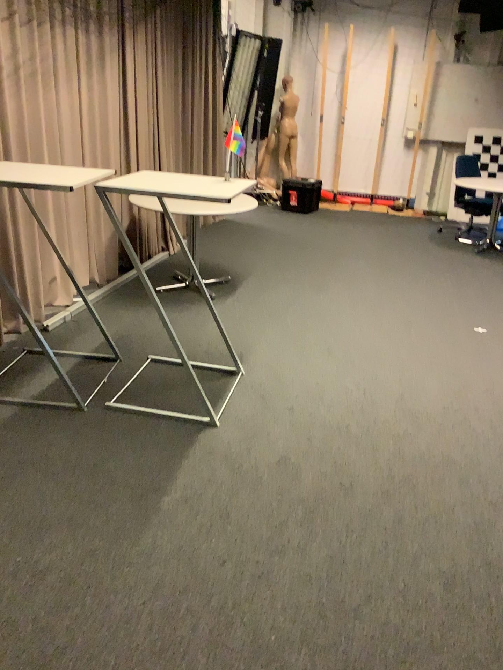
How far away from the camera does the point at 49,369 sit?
3.03 m

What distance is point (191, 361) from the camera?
10.6ft

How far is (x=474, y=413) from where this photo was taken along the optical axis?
9.71ft

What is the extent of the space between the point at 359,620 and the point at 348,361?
6.18ft

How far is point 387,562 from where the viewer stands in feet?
6.42

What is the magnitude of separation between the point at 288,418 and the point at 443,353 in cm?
142

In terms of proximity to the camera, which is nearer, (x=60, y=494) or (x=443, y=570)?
(x=443, y=570)

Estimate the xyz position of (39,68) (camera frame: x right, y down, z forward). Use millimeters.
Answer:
(-1262, -1553, 3328)

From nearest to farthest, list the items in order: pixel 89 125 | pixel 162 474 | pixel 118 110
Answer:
pixel 162 474 → pixel 89 125 → pixel 118 110

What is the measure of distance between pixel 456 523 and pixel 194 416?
1.27 m

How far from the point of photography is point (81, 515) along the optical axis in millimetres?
2086

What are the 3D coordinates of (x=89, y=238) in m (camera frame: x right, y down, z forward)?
(-1.20, -0.67, 4.14)

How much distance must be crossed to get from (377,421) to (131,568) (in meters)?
1.46

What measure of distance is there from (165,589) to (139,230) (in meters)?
3.41

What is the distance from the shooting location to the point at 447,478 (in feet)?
7.93

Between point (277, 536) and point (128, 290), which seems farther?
point (128, 290)

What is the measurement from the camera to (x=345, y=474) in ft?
7.93

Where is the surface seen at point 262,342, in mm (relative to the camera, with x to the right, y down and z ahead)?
(75, 99, 3625)

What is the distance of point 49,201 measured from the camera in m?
3.72

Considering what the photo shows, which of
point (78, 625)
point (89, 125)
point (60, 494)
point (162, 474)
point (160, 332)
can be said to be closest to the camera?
point (78, 625)

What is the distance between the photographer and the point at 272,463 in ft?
8.07

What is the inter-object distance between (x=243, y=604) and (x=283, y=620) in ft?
0.43
